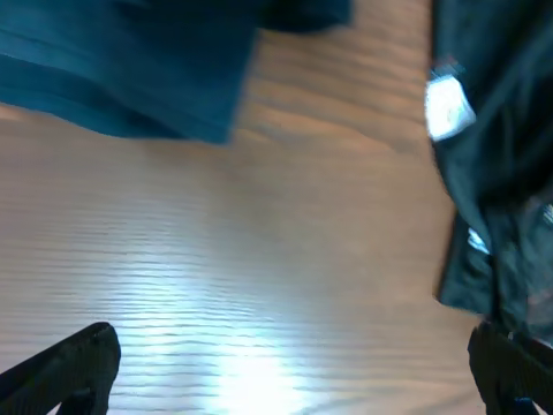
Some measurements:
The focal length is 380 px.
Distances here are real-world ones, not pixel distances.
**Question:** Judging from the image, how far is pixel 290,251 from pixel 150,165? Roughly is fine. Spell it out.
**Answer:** One hundred four millimetres

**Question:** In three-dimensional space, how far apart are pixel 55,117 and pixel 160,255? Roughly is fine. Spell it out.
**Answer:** Ninety-eight millimetres

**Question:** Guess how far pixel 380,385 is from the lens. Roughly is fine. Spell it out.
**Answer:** Two hundred eighty millimetres

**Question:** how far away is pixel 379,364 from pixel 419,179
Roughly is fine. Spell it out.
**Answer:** One hundred forty-two millimetres

